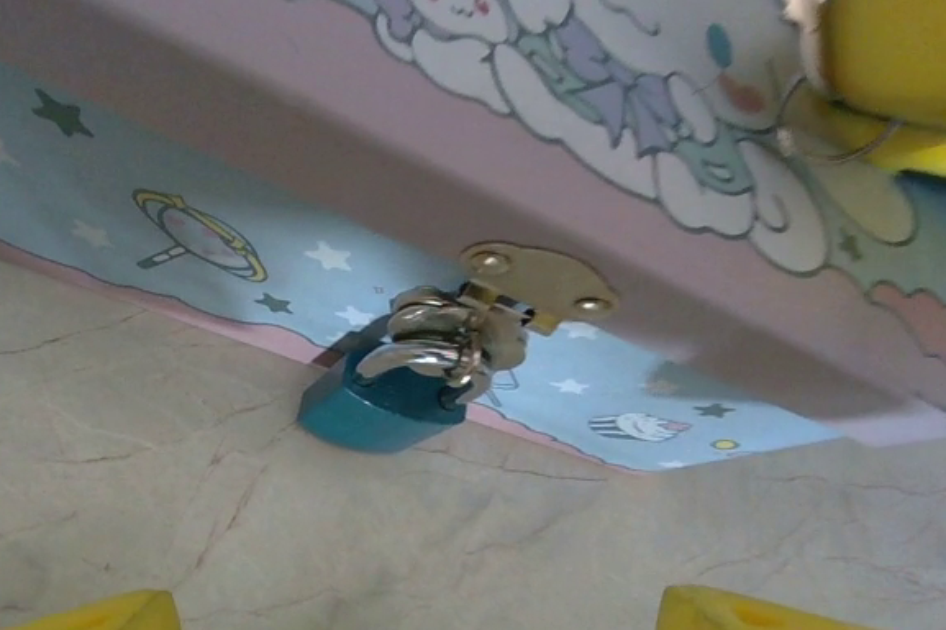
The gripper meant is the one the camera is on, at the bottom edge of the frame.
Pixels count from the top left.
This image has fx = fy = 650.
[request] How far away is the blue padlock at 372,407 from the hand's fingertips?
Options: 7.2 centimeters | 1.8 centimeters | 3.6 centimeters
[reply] 3.6 centimeters
